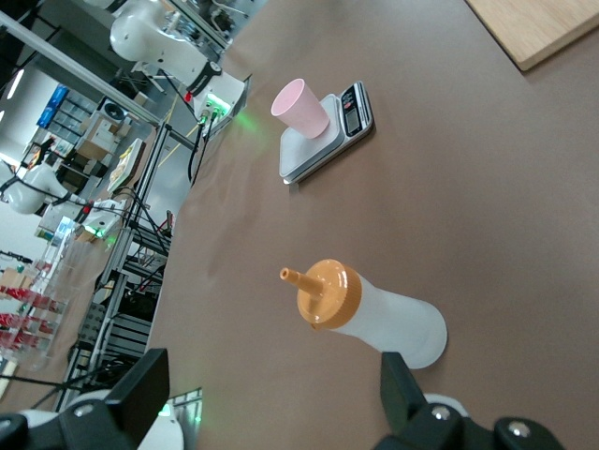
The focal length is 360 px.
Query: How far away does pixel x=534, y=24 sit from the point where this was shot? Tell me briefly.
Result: It's about 446 mm away.
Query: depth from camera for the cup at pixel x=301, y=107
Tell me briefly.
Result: 593 mm from the camera.
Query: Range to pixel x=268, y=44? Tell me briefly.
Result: Looks like 1273 mm.
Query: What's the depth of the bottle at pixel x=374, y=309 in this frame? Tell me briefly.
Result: Somewhere near 286 mm.
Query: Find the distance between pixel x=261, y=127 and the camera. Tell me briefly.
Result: Pixel x=261, y=127 sits about 961 mm away.
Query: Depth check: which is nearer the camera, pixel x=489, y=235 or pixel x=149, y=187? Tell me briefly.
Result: Looks like pixel x=489, y=235.
